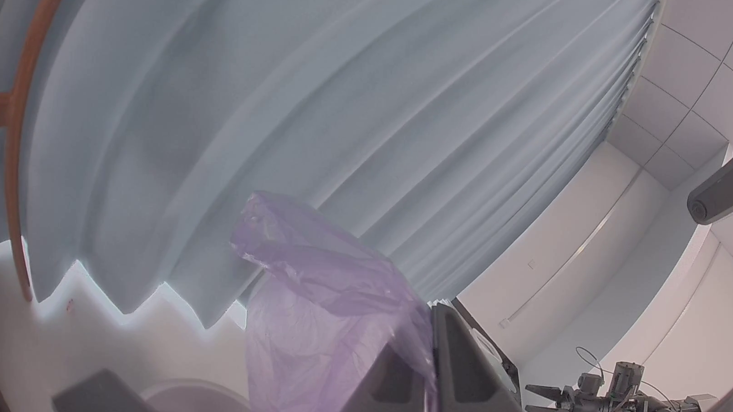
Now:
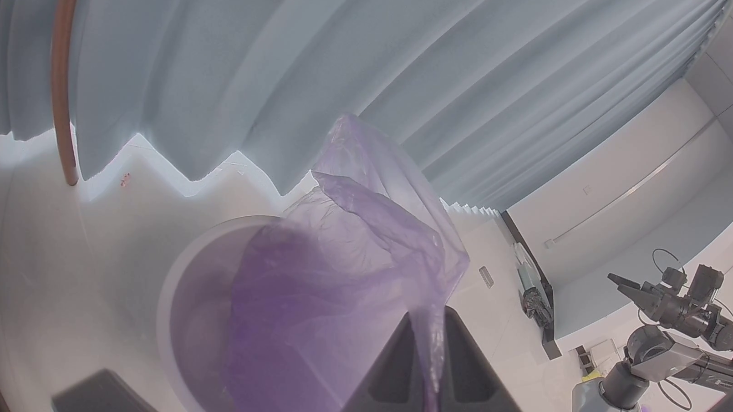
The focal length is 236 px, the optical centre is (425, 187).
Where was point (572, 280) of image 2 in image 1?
[534, 356]
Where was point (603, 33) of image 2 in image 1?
[508, 141]
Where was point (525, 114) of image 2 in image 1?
[445, 222]
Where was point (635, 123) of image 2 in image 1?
[567, 193]
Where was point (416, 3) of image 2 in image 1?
[305, 167]
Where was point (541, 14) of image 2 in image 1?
[437, 146]
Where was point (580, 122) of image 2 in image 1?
[508, 211]
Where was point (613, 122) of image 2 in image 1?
[543, 199]
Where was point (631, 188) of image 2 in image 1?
[574, 254]
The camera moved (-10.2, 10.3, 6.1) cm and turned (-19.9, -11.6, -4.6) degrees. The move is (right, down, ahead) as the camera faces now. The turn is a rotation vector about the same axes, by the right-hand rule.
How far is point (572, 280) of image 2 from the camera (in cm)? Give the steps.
In image 1: (534, 356)
Lens distortion: too large to triangulate
Estimated depth ≈ 201.8 cm
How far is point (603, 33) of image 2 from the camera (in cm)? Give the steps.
In image 1: (508, 141)
Lens distortion: too large to triangulate
Estimated depth ≈ 52.0 cm
